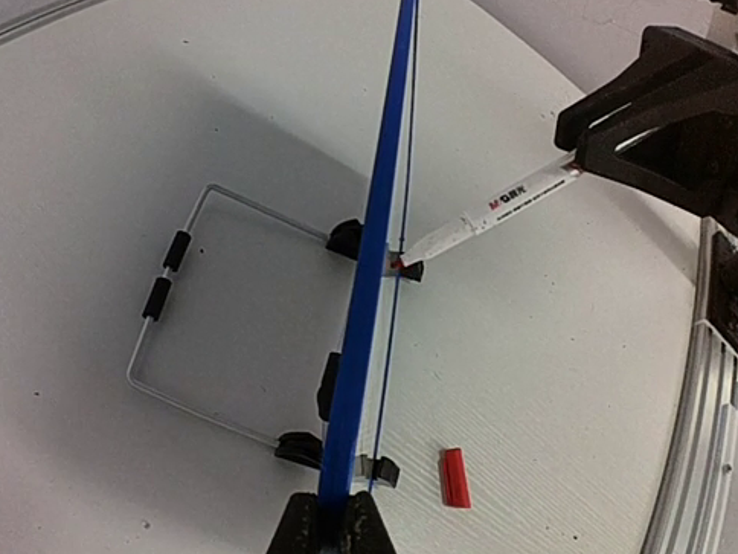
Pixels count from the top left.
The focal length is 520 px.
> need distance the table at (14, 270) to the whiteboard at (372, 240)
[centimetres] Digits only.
27.1
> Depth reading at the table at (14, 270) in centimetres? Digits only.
27.3
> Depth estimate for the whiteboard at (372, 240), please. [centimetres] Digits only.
11.8
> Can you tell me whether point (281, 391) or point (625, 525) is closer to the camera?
point (281, 391)
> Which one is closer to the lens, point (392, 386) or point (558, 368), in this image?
point (392, 386)
